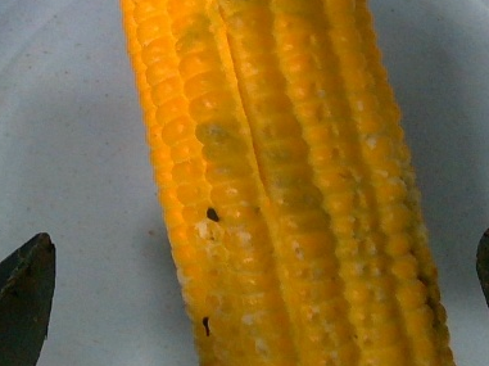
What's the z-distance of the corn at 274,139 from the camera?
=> approx. 8.4 centimeters
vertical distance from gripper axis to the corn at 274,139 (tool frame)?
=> up by 2.6 centimeters
